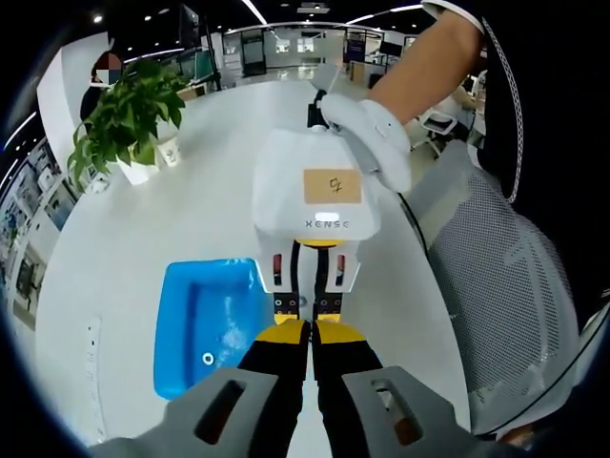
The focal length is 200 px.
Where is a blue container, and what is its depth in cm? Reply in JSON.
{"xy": [214, 307], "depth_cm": 22.5}
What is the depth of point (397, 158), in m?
0.081
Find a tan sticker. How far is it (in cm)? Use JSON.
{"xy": [327, 185], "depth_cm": 8.3}
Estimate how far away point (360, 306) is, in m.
0.230
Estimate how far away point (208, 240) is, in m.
0.296
